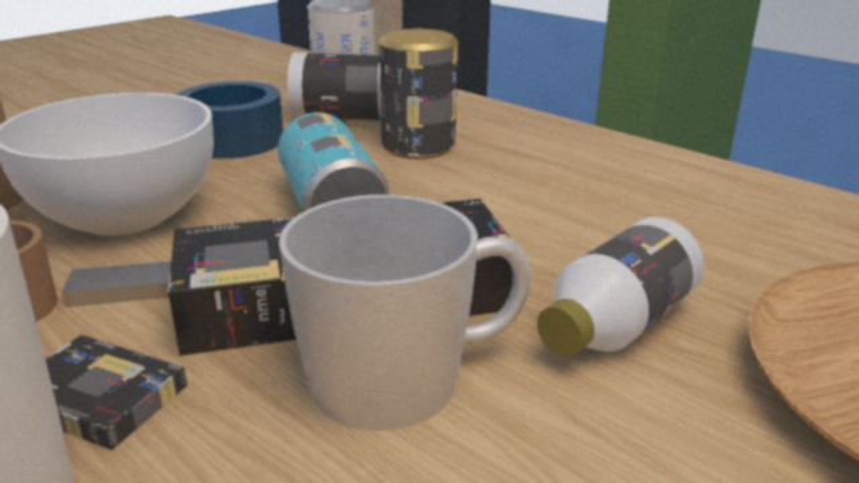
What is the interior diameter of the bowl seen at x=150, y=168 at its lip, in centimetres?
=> 14.7 cm
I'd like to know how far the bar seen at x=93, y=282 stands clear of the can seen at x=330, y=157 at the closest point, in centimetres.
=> 9.2 cm
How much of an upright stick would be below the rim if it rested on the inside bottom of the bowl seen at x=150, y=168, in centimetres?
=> 7.3 cm
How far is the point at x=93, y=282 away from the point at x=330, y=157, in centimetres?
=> 18.2 cm
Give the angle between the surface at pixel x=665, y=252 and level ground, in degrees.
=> 34°
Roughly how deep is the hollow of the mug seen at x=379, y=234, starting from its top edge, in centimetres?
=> 9.1 cm
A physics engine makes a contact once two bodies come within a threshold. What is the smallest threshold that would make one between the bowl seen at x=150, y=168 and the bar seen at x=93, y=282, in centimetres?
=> 4.2 cm
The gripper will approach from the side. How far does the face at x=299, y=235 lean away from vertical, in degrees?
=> 2°
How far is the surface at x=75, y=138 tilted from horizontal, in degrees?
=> 75°
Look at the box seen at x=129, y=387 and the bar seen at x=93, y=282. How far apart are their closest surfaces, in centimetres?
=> 5.5 cm
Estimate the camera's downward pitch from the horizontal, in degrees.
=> 27°
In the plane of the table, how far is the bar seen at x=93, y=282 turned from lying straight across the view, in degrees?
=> 11°
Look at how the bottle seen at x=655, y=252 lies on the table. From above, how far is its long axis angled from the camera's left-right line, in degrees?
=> 47°
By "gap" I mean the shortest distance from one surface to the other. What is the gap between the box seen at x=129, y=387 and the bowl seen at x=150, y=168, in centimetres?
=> 12.0 cm
